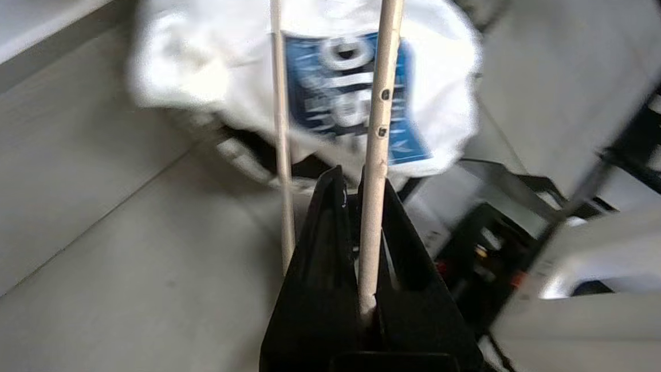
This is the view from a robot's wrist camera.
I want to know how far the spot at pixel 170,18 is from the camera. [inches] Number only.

10.3

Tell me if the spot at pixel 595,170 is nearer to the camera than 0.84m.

Yes.

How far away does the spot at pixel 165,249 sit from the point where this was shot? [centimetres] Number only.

65.6

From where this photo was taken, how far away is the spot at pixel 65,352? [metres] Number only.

0.594

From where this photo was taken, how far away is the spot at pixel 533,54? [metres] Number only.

1.024

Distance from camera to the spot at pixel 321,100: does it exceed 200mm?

Yes.

